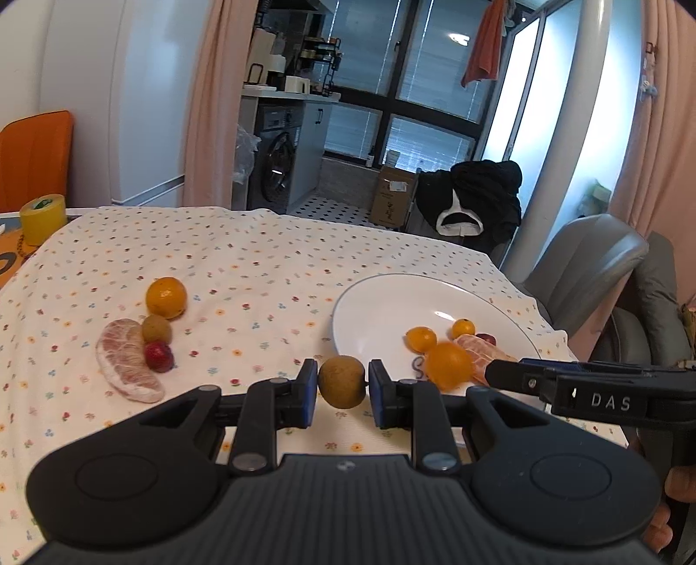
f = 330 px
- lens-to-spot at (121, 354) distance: 198 millimeters.
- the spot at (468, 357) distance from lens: 241 millimeters.
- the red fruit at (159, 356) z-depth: 208 millimeters.
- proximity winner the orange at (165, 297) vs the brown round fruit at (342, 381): The brown round fruit.
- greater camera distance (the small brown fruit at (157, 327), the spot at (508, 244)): The spot at (508, 244).
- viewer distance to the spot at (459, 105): 2252 millimeters.
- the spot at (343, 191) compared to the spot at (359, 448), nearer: The spot at (359, 448).
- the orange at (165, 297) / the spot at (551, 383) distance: 285 millimeters.
